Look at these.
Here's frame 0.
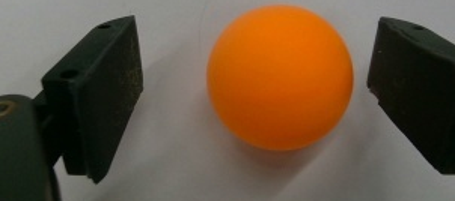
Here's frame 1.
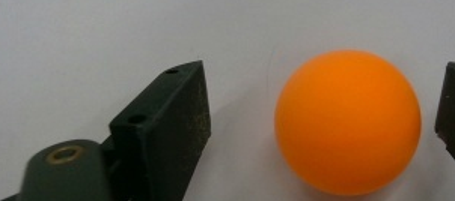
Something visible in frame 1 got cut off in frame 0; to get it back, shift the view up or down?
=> up
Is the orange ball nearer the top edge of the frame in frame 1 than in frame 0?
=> no
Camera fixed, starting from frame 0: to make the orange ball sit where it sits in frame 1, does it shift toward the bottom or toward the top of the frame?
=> toward the bottom
